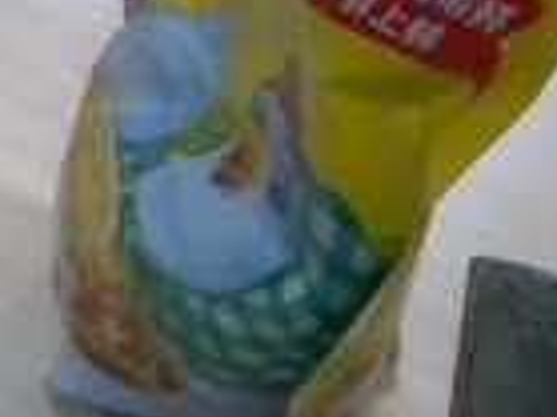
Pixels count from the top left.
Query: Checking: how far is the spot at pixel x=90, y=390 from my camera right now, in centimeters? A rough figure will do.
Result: 17 centimeters
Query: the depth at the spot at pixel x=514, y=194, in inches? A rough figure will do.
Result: 11 inches
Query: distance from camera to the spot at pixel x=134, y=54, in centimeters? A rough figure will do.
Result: 16 centimeters
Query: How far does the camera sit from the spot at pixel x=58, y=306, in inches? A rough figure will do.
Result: 8 inches
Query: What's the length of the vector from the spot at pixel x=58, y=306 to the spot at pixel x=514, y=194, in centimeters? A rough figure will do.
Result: 15 centimeters
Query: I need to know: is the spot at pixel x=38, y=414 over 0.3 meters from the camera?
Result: Nope
